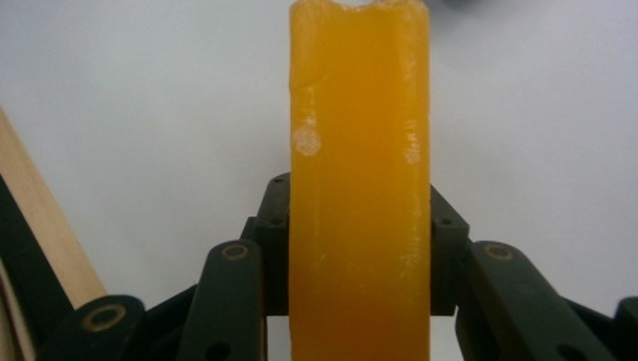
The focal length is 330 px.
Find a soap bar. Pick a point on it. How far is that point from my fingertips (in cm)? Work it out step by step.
Where the fingertips would meet: pixel (344, 199), depth ≈ 11.2 cm
Soap bar: pixel (360, 103), depth ≈ 7.1 cm
Ahead = object depth - fingertip depth = 7.1 - 11.2 = -4.1 cm
Right of the fingertips ≈ 0.0 cm
Down from the fingertips ≈ -2.3 cm
Distance = sqrt(ahead^2 + right^2 + down^2) = sqrt((-4.1)^2 + 0.0^2 + (-2.3)^2) = 4.7 cm
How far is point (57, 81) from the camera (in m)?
0.21
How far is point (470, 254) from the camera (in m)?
0.07
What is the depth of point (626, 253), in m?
0.18
